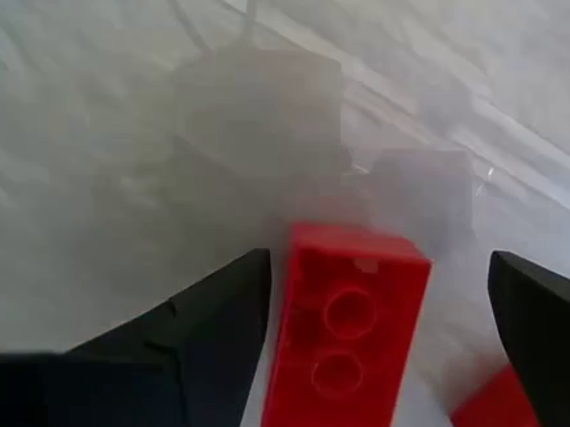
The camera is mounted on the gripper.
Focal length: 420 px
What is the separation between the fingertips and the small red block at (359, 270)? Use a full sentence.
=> The gap from the gripper tips to the small red block at (359, 270) is around 13 mm.
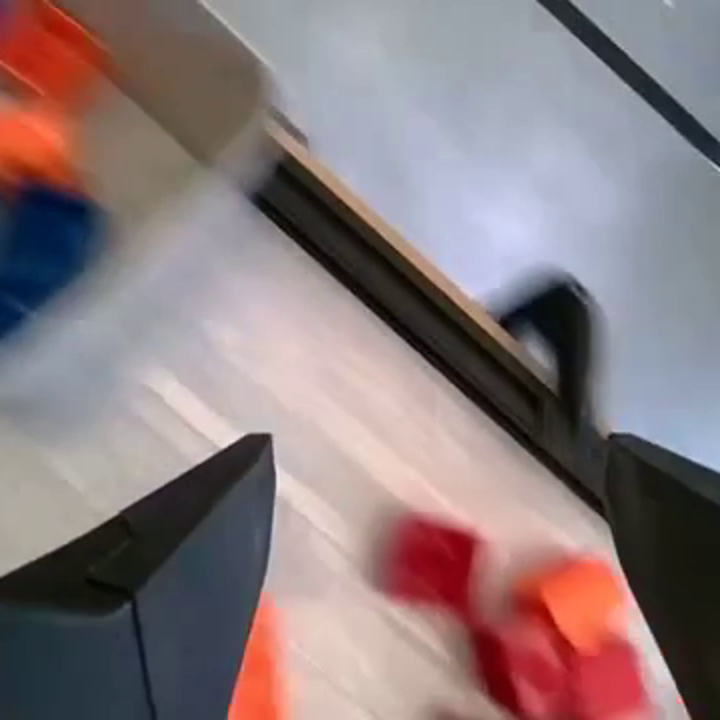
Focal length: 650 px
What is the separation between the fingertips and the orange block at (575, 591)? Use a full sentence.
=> The gap from the gripper tips to the orange block at (575, 591) is around 162 mm.
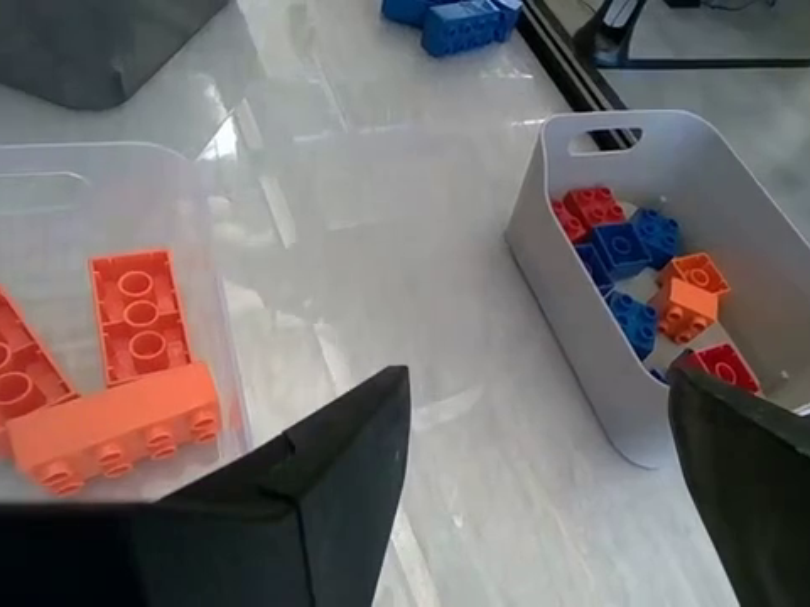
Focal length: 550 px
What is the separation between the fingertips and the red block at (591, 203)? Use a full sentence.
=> The gap from the gripper tips to the red block at (591, 203) is around 274 mm.
